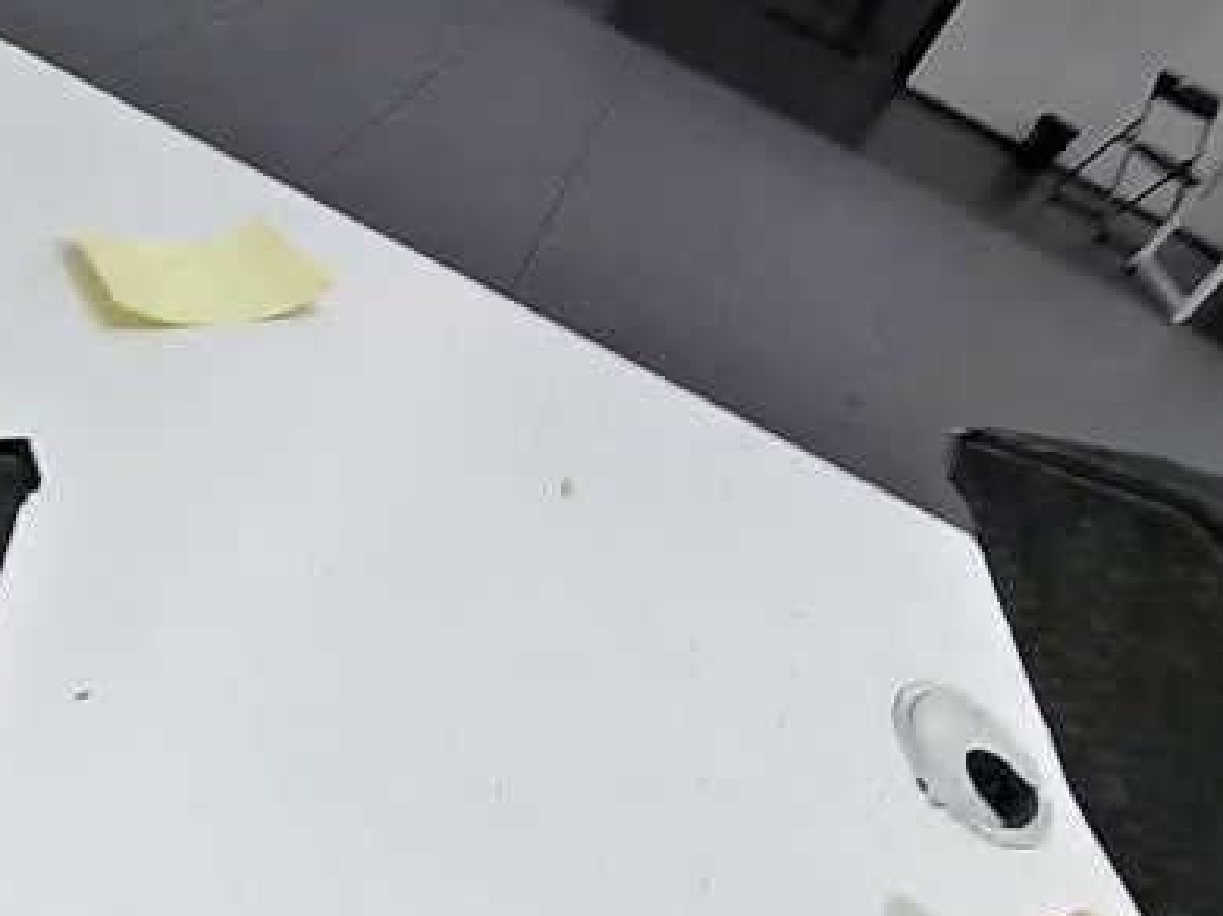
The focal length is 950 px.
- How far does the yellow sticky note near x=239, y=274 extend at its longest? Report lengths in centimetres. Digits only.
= 8
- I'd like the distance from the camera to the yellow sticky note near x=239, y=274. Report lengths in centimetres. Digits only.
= 36
